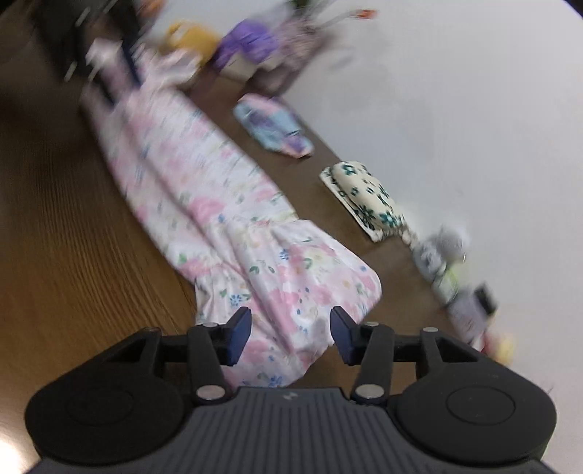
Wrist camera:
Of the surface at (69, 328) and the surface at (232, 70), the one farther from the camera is the surface at (232, 70).
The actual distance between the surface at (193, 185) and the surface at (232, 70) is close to 21.3in.
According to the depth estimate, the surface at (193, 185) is 8.7in from the camera.
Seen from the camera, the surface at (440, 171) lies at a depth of 22.0in.
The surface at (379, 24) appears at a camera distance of 21.4in.
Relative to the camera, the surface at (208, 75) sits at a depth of 19.6in.
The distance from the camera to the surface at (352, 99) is 25.3in.
